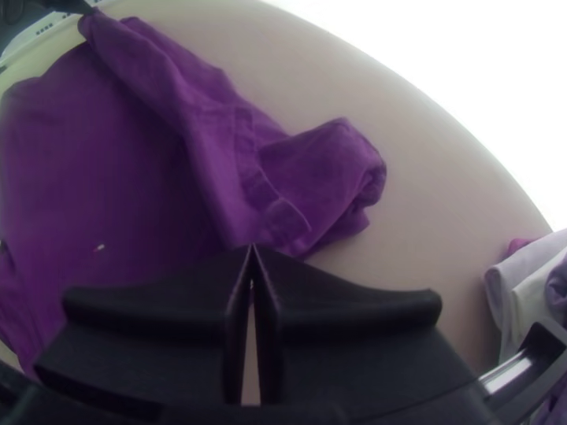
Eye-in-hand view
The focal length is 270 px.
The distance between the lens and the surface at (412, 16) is 409 millimetres.
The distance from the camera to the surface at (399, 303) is 42 millimetres.
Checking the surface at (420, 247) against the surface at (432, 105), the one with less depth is the surface at (420, 247).
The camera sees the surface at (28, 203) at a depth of 204 millimetres.
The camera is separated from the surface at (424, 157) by 286 millimetres.
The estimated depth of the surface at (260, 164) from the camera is 226 millimetres.
